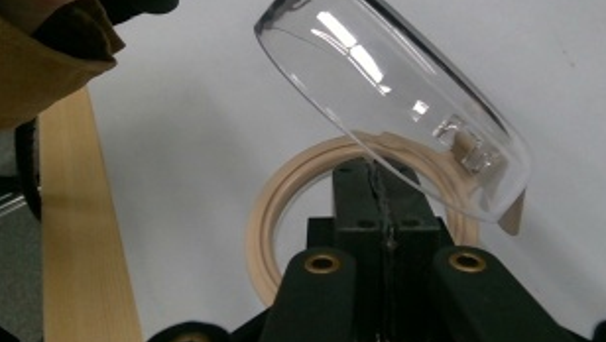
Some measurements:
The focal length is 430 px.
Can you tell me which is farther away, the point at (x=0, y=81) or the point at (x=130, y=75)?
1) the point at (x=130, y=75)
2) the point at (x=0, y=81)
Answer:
1) the point at (x=130, y=75)
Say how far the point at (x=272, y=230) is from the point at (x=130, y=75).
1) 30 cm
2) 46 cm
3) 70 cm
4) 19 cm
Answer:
1) 30 cm
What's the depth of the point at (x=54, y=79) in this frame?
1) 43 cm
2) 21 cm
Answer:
2) 21 cm
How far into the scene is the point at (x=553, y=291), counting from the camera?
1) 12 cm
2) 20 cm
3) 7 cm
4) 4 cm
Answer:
2) 20 cm
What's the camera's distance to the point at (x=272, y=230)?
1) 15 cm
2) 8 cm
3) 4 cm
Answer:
1) 15 cm
